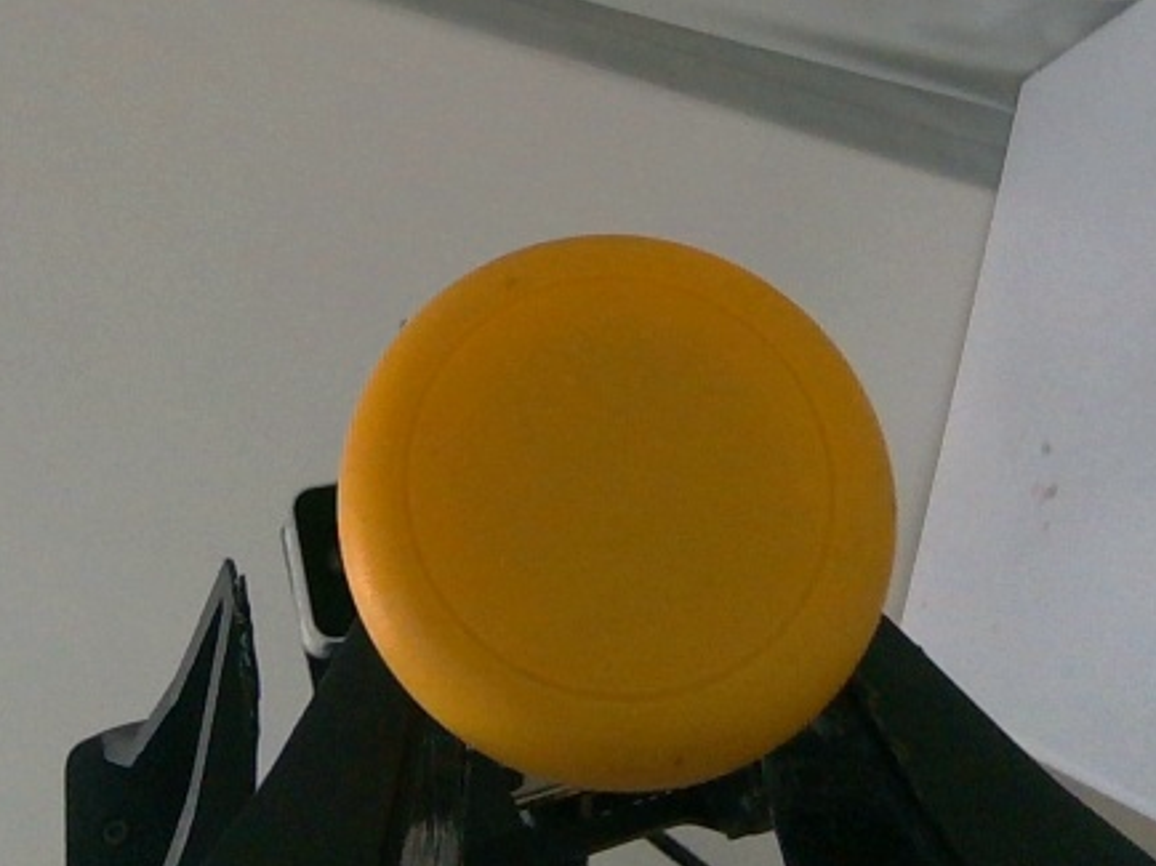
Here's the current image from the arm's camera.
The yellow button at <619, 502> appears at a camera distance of 69 mm.
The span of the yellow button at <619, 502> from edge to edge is 37 mm.
